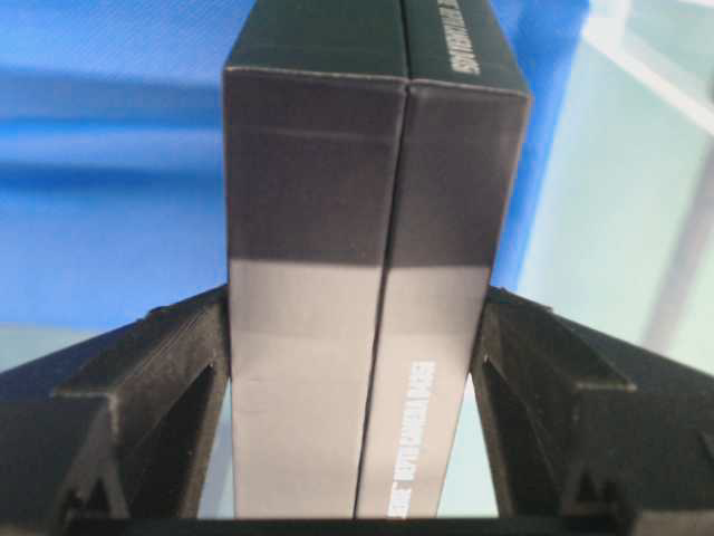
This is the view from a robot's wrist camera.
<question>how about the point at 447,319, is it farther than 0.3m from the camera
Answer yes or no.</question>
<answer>No.</answer>
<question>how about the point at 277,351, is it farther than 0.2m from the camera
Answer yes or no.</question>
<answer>No.</answer>
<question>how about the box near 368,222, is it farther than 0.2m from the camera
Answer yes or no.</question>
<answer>No.</answer>
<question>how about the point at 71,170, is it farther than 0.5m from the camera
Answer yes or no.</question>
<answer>No.</answer>
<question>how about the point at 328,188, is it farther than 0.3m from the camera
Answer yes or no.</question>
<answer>No.</answer>
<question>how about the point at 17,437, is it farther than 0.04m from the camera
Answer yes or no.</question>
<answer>Yes.</answer>
